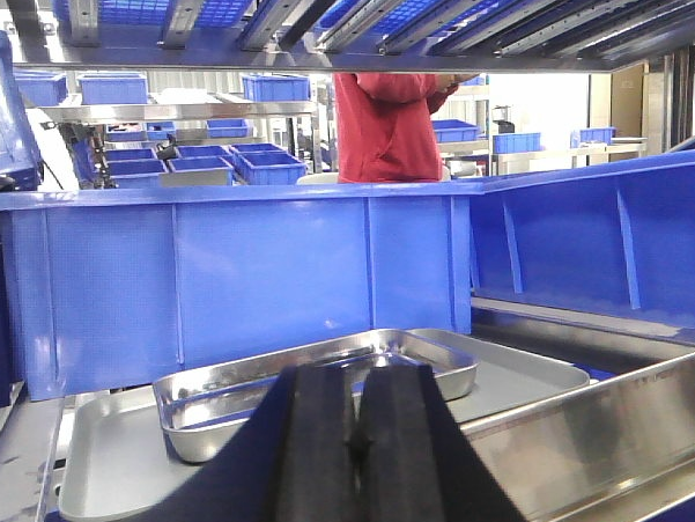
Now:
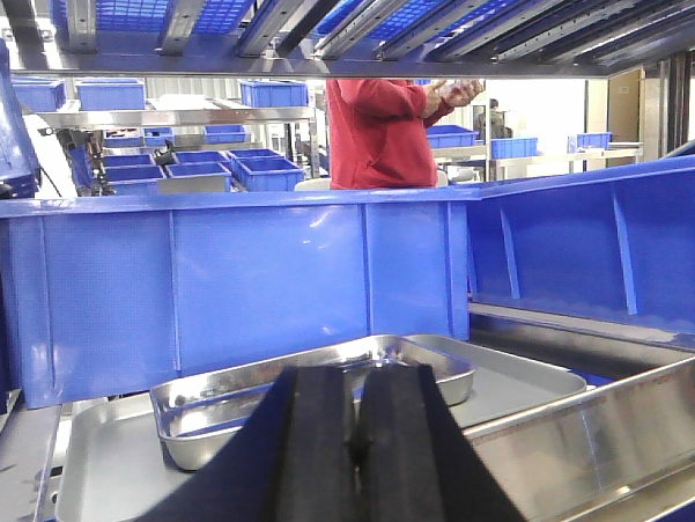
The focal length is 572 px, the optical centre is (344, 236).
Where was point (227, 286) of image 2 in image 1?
[229, 279]
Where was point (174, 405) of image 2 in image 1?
[177, 398]
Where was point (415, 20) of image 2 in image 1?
[418, 13]
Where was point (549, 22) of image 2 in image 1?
[553, 16]
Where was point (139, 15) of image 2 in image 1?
[141, 8]
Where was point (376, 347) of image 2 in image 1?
[378, 341]
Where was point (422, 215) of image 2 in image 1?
[425, 209]
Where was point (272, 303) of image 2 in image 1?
[274, 297]
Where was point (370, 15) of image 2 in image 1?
[373, 8]
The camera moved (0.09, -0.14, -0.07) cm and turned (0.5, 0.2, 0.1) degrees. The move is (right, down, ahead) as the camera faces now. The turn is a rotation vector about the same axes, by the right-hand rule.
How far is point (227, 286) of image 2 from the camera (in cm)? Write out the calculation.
Same point in image 1: (229, 279)
Lens distortion: small
With the camera's turn undone = (229, 279) rotated by (-0.5, -0.2, -0.1) degrees = (227, 284)
Disparity in y = 284 − 286 = -2 px, too small to triangulate
Depth by eye ≈ 56.3 cm
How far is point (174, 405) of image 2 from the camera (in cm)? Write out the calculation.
Same point in image 1: (177, 398)
Lens distortion: small
With the camera's turn undone = (177, 398) rotated by (-0.5, -0.2, -0.1) degrees = (175, 404)
Disparity in x = 175 − 174 = 1 px, too small to triangulate
Depth by eye ≈ 47.7 cm
